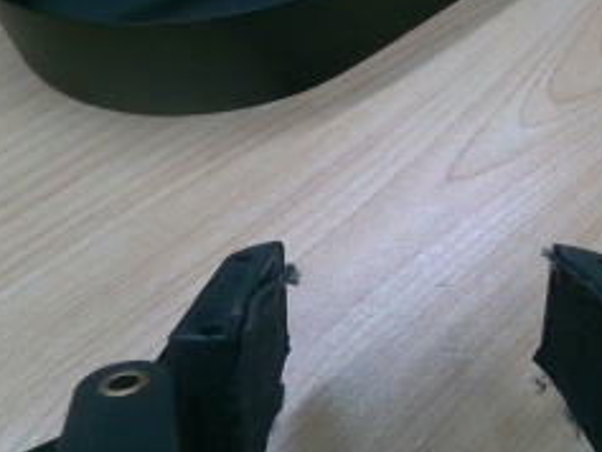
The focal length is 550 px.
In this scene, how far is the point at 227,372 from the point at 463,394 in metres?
0.06

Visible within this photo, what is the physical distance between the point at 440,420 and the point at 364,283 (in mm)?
37

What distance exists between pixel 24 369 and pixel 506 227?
0.12 m

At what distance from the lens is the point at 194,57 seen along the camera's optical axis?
0.16 m

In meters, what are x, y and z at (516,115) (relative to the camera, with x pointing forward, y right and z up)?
(0.158, 0.064, 0.033)

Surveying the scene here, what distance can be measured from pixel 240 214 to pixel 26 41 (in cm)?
8.7

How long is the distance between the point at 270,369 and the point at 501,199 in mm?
84

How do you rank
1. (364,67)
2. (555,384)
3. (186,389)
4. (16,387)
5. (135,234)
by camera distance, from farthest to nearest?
(364,67) → (135,234) → (16,387) → (555,384) → (186,389)

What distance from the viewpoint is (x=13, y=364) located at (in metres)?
0.13

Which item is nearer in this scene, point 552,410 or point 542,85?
point 552,410

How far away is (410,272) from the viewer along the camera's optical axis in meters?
0.13

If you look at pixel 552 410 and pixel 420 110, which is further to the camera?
pixel 420 110

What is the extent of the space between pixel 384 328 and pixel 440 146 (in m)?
0.06

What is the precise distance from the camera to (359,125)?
0.16 meters

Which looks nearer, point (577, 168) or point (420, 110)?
point (577, 168)

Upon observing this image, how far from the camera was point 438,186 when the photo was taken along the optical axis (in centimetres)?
14.6

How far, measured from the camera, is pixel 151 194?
6.17 inches

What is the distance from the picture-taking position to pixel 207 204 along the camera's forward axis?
152 millimetres

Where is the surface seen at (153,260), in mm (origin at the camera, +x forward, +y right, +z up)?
(143, -36, -9)

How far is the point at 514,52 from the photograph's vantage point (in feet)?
0.58

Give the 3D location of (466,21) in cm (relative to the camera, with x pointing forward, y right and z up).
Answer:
(18.8, 5.7, 7.0)

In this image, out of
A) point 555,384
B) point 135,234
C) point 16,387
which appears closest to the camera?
point 555,384

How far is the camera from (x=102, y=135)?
0.17m
